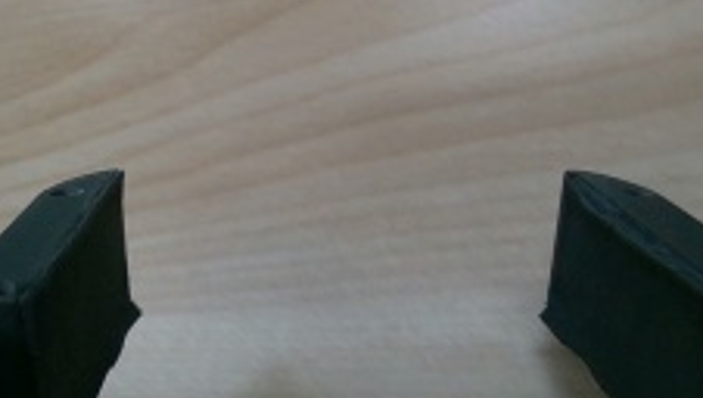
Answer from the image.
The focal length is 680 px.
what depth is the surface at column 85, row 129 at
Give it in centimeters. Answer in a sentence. The camera's distance to the surface at column 85, row 129 comes out to 16.2 cm.
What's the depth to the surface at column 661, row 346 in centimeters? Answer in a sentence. The estimated depth of the surface at column 661, row 346 from the camera is 7.4 cm.
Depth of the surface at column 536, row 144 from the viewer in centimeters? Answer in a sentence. The camera is separated from the surface at column 536, row 144 by 13.4 cm.
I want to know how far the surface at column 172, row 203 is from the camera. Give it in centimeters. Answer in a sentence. The camera is separated from the surface at column 172, row 203 by 14.5 cm.
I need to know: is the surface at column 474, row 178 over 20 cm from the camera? no
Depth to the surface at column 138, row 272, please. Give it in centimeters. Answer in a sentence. From the lens, the surface at column 138, row 272 is about 13.8 cm away.
